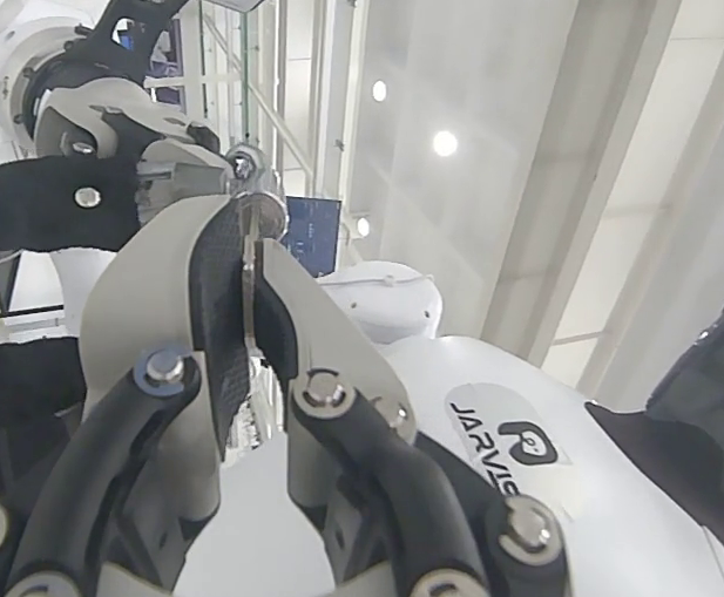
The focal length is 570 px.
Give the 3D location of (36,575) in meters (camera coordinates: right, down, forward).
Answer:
(-0.037, 0.033, 0.062)

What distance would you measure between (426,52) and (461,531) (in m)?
5.62

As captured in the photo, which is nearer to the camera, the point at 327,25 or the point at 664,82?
the point at 664,82

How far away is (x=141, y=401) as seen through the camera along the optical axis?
8.4 cm

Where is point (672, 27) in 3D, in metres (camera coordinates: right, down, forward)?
(2.087, -1.823, 3.949)

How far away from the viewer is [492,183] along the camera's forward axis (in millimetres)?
5073

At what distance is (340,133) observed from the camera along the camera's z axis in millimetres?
6039

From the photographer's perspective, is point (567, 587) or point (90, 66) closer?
point (567, 587)

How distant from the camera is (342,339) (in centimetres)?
10.3

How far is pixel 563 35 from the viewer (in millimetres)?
4165

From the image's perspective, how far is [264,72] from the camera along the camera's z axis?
6203mm

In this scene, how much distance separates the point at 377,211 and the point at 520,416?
6000mm

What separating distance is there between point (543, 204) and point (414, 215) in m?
1.33

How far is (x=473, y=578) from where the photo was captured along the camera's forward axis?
7.2 centimetres

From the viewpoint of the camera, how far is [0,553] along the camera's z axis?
0.215ft

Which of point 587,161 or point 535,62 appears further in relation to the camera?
point 587,161

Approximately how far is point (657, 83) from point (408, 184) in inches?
91.99
